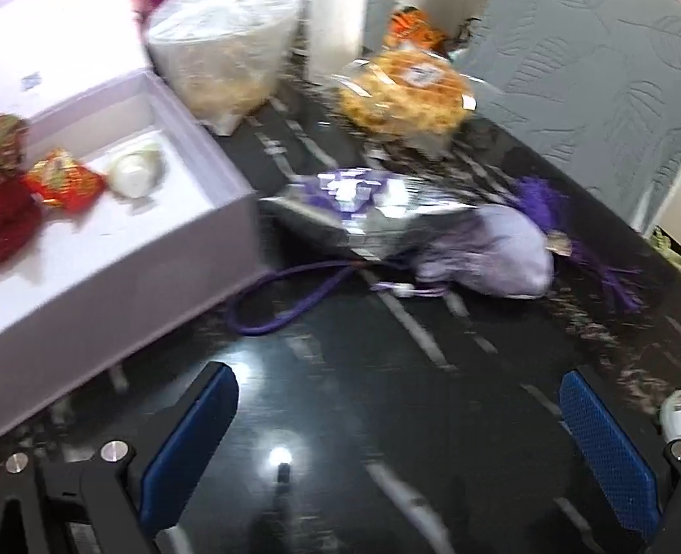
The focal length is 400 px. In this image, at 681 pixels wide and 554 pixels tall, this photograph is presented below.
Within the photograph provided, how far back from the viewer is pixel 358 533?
14.2cm

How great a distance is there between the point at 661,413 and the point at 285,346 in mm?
212

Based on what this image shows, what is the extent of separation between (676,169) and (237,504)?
566 millimetres

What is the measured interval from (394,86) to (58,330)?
0.274 metres

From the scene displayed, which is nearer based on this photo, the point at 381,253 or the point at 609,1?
the point at 381,253

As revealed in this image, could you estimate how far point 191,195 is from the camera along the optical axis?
0.266 meters

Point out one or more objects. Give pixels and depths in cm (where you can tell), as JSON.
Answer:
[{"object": "white cup", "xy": [336, 23], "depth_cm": 33.0}, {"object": "lavender drawstring bag", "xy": [495, 253], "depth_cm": 19.8}, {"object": "purple foil packet", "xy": [346, 208], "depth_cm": 20.7}, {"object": "white cable", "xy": [680, 413]}, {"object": "small red packet", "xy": [63, 185], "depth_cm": 23.7}, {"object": "wrapped waffle", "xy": [404, 101], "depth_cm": 27.5}]

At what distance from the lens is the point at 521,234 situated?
20.3cm

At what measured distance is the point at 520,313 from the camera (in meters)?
0.211

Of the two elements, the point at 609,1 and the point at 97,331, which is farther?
the point at 609,1

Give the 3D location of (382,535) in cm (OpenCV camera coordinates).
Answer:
(1.3, 10.9, 14.1)

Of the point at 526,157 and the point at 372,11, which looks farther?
the point at 372,11

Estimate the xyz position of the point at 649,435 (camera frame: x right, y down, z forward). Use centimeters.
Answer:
(6.7, 3.8, 6.4)

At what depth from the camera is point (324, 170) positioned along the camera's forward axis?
0.290m

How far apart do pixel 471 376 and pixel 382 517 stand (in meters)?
0.083

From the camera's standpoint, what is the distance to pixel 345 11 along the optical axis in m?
0.320

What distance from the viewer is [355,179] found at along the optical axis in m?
0.214

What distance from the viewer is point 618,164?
422 mm
